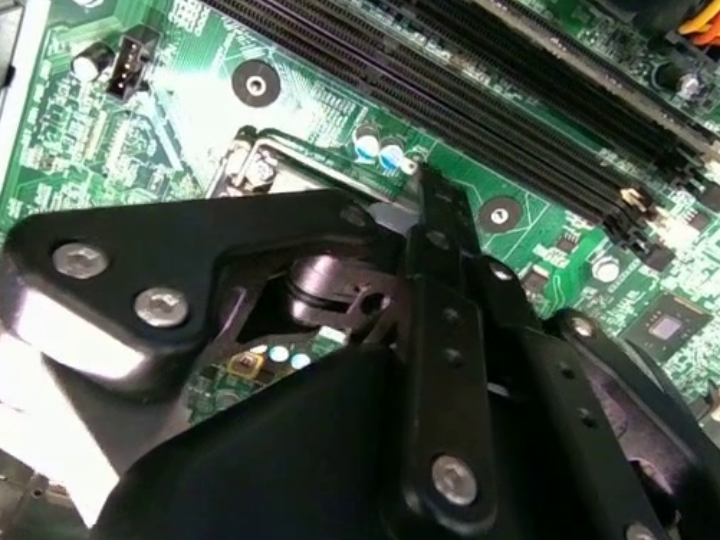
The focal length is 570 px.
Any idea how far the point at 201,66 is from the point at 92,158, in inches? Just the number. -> 1.6
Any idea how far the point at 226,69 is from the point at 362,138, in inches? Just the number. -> 1.5
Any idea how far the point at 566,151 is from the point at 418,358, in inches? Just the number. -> 3.5
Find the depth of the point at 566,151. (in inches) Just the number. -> 5.7
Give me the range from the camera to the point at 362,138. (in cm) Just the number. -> 14.2
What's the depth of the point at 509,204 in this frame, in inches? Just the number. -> 6.2
